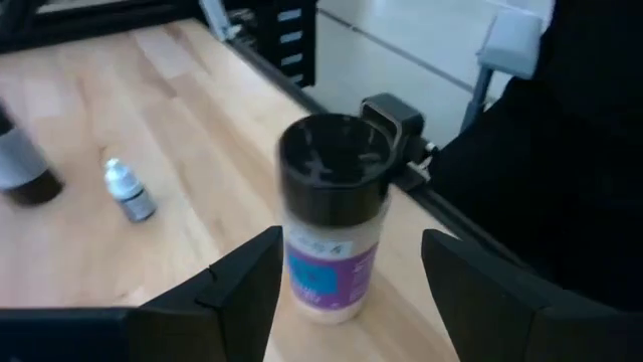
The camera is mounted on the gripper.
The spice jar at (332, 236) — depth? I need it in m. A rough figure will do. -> Depth: 0.12 m.
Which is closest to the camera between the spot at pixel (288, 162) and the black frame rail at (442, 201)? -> The spot at pixel (288, 162) is closest.
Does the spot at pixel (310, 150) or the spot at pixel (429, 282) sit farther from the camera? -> It's the spot at pixel (310, 150).
